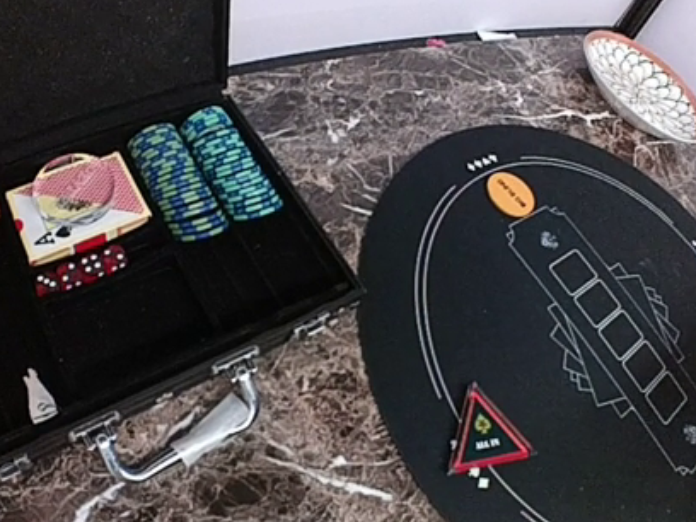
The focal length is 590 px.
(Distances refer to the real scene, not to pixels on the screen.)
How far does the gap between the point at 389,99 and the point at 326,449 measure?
34.6cm

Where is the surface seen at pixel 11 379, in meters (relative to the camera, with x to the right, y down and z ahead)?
(-0.207, 0.070, 0.313)

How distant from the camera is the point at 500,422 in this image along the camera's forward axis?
399mm

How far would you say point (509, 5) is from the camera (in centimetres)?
70.8

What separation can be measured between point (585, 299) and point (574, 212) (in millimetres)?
101

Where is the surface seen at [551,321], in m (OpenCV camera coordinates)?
(0.169, 0.049, 0.464)

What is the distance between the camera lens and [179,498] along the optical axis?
31.8cm

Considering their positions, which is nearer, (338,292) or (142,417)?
(142,417)

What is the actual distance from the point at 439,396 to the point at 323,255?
0.419 ft

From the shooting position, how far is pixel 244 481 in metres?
0.34

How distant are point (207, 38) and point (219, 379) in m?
0.26

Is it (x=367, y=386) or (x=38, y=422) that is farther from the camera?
(x=367, y=386)

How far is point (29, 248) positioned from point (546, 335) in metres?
0.39

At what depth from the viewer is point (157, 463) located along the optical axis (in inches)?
12.54

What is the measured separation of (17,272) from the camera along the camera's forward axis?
0.34 meters

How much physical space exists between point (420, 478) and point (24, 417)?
25.4cm

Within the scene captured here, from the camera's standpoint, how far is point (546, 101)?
2.109 feet

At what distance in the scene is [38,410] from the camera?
0.31 m

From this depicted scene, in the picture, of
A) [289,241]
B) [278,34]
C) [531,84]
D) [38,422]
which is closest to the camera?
[38,422]

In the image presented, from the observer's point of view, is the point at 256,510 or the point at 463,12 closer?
the point at 256,510

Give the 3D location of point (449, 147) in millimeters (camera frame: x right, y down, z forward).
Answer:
(96, -107, 541)

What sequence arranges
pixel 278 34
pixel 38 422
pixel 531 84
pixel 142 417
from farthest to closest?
pixel 531 84, pixel 278 34, pixel 142 417, pixel 38 422

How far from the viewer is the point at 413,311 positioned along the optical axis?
0.43 m
